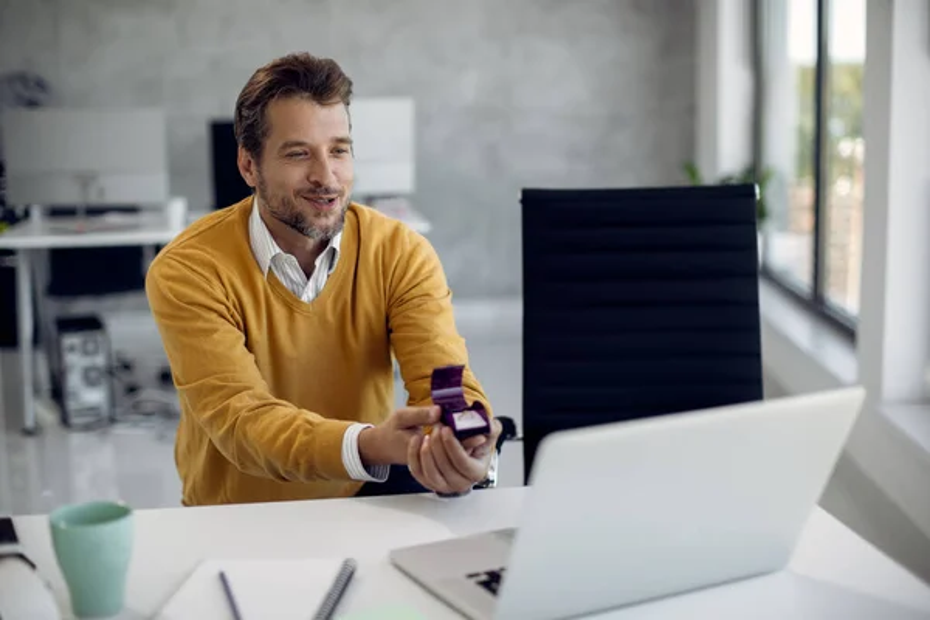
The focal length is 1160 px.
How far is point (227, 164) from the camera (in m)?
5.008
